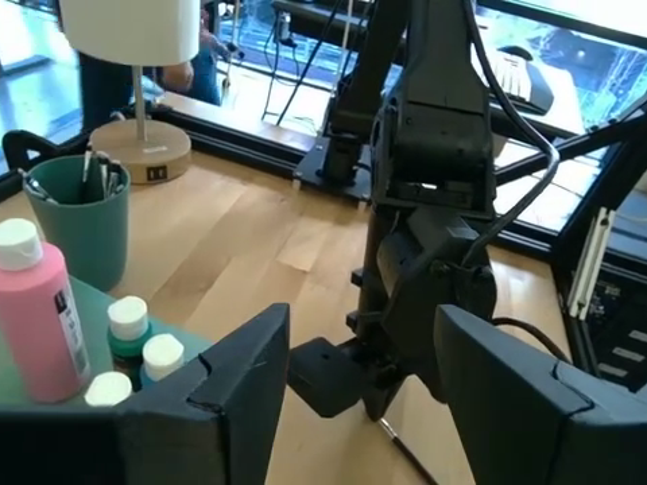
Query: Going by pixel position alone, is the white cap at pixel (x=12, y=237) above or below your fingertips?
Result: Above.
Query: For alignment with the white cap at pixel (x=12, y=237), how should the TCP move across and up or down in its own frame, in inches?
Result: Left: 8.0 in / down: 1.2 in.
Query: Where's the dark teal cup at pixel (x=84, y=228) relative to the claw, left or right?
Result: Left.
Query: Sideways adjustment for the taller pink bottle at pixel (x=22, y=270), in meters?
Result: Left: 0.203 m.
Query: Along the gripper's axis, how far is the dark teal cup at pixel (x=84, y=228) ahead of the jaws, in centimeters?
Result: Approximately 27.1 cm.
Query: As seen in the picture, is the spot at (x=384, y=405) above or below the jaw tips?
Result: Below.
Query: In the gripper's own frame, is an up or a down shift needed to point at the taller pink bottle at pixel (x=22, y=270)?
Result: Down.
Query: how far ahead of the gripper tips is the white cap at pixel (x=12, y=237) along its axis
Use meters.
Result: Approximately 0.157 m.
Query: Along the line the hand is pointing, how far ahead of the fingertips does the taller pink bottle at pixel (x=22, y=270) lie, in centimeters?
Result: Approximately 15.9 cm.
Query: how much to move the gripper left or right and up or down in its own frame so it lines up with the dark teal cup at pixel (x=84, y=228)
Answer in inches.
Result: Left: 8.7 in / down: 2.4 in.
